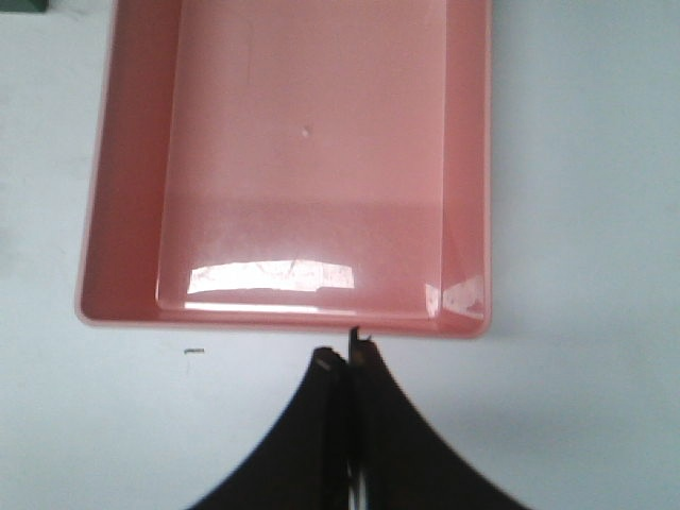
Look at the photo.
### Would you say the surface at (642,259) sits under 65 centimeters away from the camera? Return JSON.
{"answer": true}

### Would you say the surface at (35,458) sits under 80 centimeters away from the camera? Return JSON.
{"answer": true}

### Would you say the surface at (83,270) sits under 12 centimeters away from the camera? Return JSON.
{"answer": false}

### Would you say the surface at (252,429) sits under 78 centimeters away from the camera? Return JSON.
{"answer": true}

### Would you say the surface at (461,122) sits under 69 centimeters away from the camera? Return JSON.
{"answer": true}

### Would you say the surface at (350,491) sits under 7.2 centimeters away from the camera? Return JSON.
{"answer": false}

